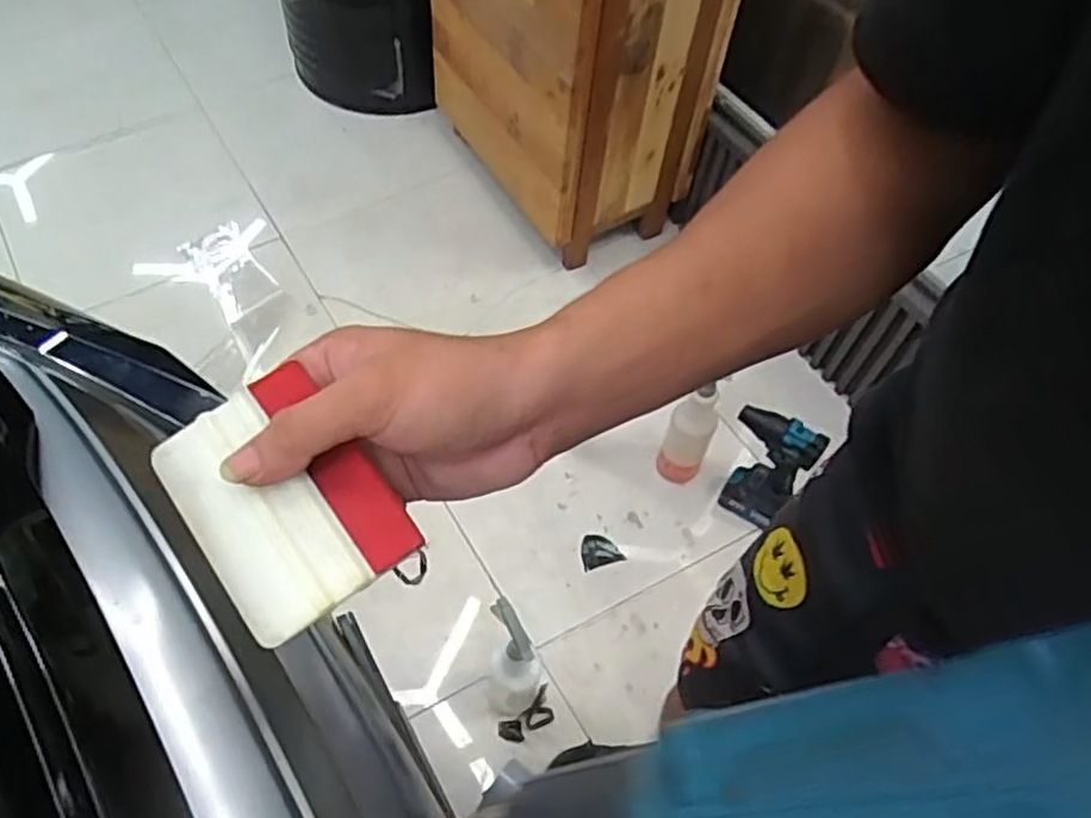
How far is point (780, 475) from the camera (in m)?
1.365
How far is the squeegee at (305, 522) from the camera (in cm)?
31.1
